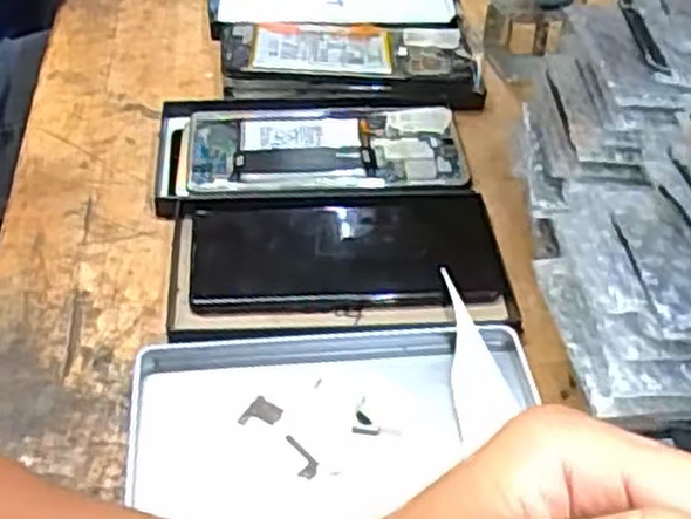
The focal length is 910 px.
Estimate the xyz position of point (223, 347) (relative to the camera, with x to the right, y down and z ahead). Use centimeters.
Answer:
(-5.8, 4.1, 43.2)

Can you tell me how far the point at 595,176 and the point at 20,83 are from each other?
0.525 meters

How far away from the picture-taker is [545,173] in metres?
0.460

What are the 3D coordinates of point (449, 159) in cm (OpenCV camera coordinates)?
(6.1, -5.9, 53.3)

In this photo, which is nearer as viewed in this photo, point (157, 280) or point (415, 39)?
point (157, 280)

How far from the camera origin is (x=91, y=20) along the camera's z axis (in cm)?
64.8

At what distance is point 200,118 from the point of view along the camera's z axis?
21.68 inches

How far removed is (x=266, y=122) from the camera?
1.785ft

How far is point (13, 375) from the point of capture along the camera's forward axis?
1.399ft

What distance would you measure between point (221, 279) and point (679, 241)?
22.0 cm

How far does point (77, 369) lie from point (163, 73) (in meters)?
0.255

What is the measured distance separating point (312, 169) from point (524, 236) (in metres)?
0.126

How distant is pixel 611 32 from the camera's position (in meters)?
0.440

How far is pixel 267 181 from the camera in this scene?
0.511 meters

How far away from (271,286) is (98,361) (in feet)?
0.298

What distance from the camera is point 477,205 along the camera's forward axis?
51.2 cm

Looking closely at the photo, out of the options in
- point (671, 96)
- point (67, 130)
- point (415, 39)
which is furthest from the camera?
point (415, 39)

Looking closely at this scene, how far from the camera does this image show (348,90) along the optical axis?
575mm

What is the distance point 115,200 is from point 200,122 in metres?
0.074

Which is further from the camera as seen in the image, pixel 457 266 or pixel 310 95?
pixel 310 95

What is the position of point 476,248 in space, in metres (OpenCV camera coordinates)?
(0.070, -0.006, 0.493)

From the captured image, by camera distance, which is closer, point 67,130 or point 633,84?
point 633,84

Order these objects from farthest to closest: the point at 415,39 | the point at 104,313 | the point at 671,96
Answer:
the point at 415,39, the point at 104,313, the point at 671,96
